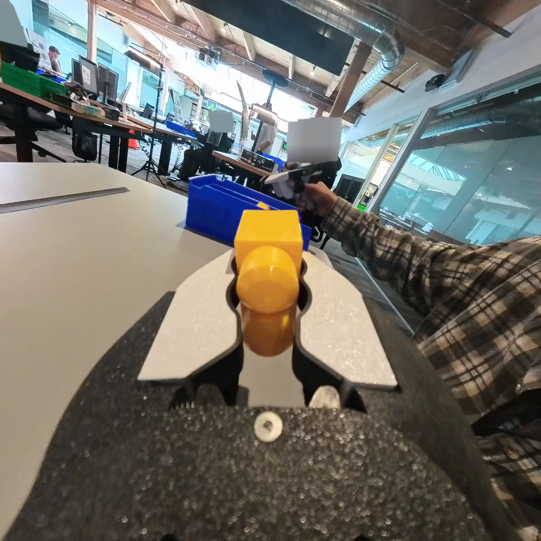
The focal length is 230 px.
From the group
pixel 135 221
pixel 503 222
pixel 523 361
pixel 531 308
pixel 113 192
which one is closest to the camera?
pixel 523 361

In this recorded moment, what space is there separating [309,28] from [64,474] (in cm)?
471.3

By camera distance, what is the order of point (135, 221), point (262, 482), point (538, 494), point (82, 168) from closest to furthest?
point (262, 482) → point (538, 494) → point (135, 221) → point (82, 168)

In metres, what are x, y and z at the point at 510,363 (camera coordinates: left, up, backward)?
(-0.285, -0.110, -0.269)

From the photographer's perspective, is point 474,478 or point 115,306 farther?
point 115,306

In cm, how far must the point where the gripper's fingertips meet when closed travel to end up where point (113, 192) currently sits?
55.6

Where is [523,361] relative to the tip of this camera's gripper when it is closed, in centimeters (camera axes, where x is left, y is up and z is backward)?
(-29.0, -11.3, -11.5)

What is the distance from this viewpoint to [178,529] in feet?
0.12

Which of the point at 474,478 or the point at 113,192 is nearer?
the point at 474,478

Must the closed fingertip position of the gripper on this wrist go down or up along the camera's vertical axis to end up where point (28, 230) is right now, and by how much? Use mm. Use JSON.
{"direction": "up", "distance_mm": 43}

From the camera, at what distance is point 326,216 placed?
1.822 feet

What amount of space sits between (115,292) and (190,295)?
0.749 feet

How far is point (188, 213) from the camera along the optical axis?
50.2cm

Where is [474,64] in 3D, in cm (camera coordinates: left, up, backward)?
(-245.2, 248.3, -273.0)

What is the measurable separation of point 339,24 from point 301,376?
4.24 m

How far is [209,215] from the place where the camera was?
0.50 metres

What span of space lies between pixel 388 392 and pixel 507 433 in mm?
331

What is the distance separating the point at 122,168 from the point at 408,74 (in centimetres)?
541.1

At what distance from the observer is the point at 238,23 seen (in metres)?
3.24

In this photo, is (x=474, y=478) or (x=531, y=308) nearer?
(x=474, y=478)

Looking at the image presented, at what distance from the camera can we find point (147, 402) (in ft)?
0.19

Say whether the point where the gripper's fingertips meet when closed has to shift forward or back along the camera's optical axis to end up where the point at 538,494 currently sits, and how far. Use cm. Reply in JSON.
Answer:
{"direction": "forward", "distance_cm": 7.3}

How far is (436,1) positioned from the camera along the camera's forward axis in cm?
279.9

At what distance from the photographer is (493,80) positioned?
2.35 m

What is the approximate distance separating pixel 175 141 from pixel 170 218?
3.73 meters

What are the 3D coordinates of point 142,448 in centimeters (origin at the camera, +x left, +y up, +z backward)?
(2.6, -3.6, -4.6)

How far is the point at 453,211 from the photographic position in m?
2.46
